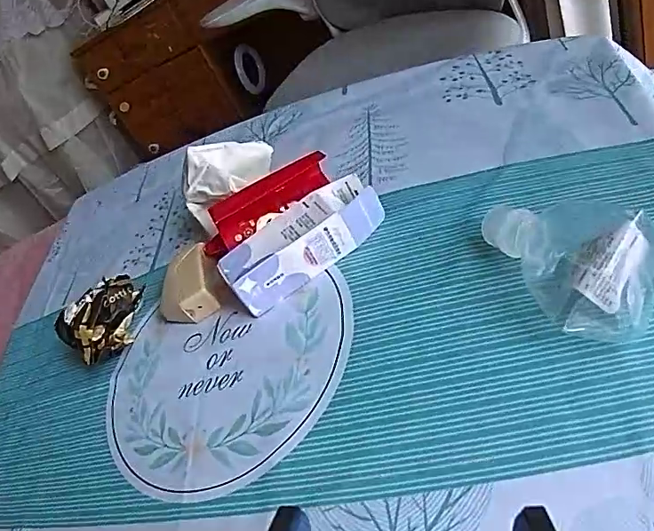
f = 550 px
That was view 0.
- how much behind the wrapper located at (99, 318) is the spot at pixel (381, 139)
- 7.6 centimeters
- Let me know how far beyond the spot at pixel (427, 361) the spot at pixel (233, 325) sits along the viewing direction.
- 8.4 centimeters
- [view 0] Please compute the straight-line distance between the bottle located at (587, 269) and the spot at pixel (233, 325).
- 23.2 centimeters
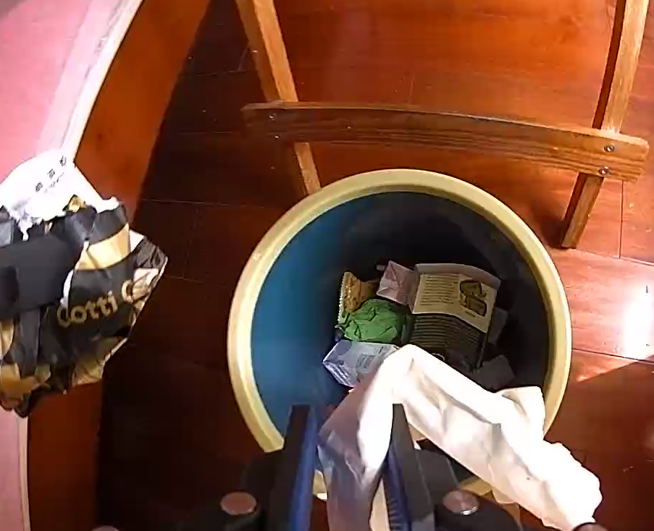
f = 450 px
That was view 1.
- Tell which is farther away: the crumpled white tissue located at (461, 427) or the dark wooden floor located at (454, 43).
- the dark wooden floor
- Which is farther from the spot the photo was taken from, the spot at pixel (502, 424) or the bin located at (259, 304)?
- the bin located at (259, 304)
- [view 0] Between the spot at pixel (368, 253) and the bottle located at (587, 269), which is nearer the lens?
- the bottle located at (587, 269)
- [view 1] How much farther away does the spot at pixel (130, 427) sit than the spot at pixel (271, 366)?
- 33.3 centimeters
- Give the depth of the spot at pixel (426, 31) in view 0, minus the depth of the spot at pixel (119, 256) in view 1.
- 90.2 centimeters
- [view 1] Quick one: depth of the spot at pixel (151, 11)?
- 43.9 centimeters
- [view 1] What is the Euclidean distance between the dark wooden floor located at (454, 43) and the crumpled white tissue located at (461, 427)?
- 61.2 centimeters
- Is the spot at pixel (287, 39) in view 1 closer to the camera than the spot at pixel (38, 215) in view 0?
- yes
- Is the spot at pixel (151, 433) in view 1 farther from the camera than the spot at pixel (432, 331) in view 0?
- yes
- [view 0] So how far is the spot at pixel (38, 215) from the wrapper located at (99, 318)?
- 149.9 centimeters
